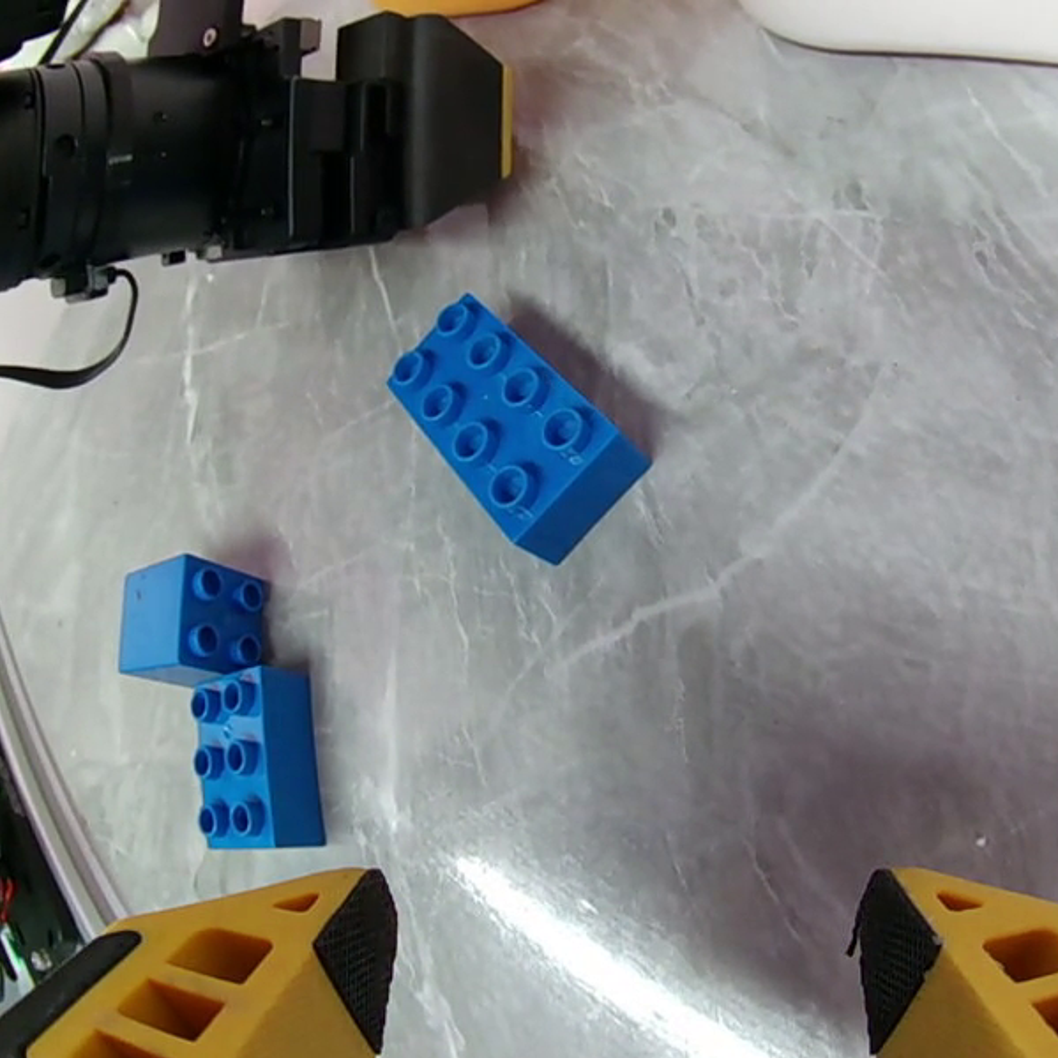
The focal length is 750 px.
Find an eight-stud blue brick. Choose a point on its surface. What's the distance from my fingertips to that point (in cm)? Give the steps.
Where the fingertips would meet: at (635, 910), depth ~ 9.0 cm
Eight-stud blue brick: at (516, 424), depth ~ 16.0 cm
Forward = object depth - fingertip depth = 16.0 - 9.0 = 7.0 cm
Right of the fingertips ~ -2.4 cm
Down from the fingertips ~ -7.4 cm
Straight-line distance = sqrt(forward**2 + right**2 + down**2) = sqrt(7.0**2 + (-2.4)**2 + (-7.4)**2) = 10.5 cm
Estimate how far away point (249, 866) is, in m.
0.184
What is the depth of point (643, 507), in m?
0.164
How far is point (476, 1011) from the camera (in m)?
0.146
